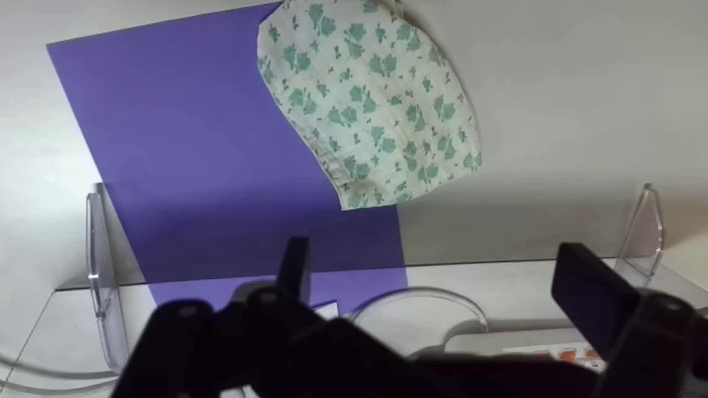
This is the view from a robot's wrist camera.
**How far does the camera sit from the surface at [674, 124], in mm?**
543 mm

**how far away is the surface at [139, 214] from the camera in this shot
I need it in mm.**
412 mm

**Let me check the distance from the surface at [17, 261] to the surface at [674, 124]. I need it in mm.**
704 mm

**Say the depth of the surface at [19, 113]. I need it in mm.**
357 mm

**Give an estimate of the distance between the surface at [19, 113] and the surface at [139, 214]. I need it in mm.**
120 mm

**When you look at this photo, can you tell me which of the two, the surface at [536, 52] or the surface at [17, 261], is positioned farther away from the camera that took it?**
The surface at [536, 52]

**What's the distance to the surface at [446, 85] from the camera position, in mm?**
425 mm

